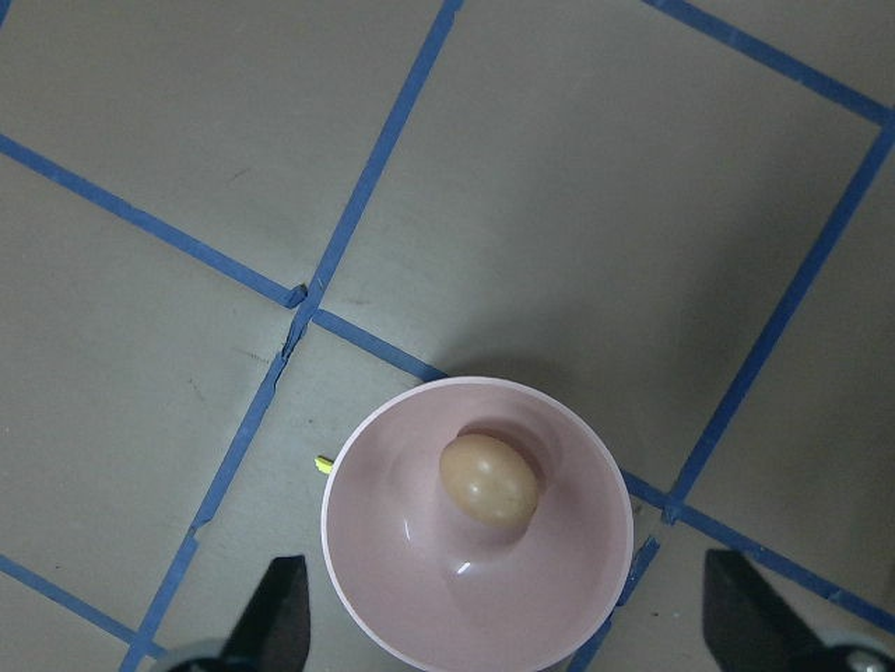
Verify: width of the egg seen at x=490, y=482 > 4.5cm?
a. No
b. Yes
b.
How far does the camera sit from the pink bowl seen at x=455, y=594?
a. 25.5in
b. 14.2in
b.
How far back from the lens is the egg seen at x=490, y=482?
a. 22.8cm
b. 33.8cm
b.
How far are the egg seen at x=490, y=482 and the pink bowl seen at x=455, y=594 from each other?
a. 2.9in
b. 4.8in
a.
